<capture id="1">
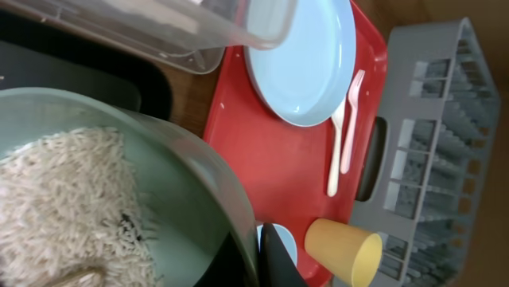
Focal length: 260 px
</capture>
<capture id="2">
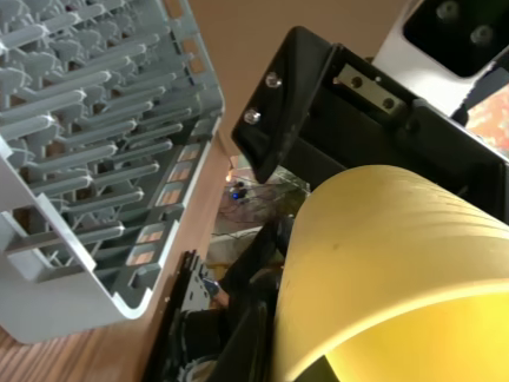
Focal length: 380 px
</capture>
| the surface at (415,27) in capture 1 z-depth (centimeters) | 42 |
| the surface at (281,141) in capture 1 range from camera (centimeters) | 31 |
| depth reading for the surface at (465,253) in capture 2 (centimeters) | 6 |
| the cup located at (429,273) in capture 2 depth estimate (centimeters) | 6 |
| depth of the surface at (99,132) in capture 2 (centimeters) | 43 |
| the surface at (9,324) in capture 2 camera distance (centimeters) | 31 |
